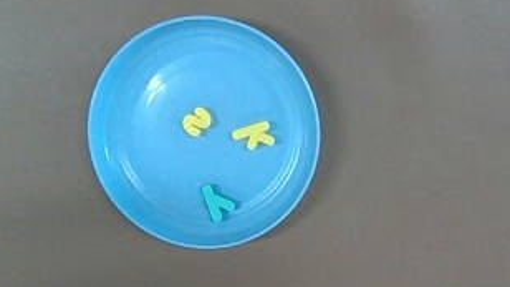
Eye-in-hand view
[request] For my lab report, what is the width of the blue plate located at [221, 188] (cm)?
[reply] 19.6 centimeters
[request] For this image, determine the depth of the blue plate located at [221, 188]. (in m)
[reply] 0.568 meters
